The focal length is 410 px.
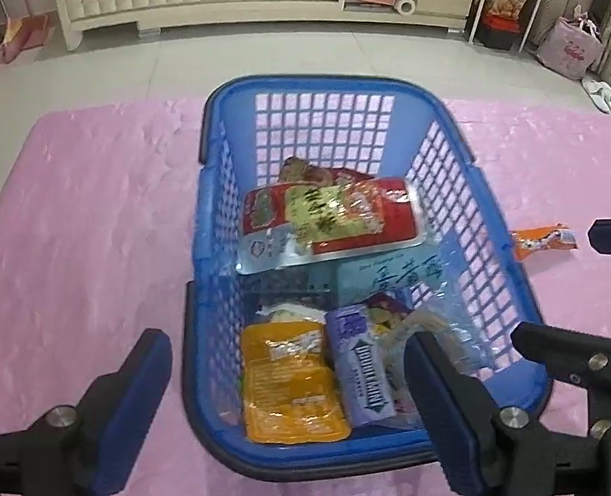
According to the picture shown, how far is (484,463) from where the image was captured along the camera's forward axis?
0.067 metres

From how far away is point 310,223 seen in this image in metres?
0.302

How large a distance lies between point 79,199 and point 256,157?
192mm

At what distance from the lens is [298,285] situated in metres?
0.315

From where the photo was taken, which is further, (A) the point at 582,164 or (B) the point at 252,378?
(A) the point at 582,164

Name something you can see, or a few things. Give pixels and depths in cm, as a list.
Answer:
- blue plastic basket [319, 87]: 29.8 cm
- purple bar packet [363, 373]: 24.6 cm
- orange snack bar [543, 241]: 35.8 cm
- pink cloth [79, 213]: 35.9 cm
- orange packet [289, 380]: 25.3 cm
- red-and-green packet [333, 213]: 30.1 cm

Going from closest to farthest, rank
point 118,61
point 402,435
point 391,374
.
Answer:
point 402,435, point 391,374, point 118,61

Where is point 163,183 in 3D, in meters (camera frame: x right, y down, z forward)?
(-0.141, -0.064, 0.389)

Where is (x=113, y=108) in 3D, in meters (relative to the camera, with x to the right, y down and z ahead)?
(-0.242, -0.175, 0.453)

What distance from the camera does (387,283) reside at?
0.281 m

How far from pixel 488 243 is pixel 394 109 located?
14.4 cm

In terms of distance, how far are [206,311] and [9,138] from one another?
1.301m

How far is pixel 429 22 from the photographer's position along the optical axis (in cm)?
152.4

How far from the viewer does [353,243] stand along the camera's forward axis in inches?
11.61

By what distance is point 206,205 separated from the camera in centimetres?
21.7

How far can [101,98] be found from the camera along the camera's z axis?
115.7 cm

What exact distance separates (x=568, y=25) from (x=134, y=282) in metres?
1.983

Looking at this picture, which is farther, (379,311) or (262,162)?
(262,162)
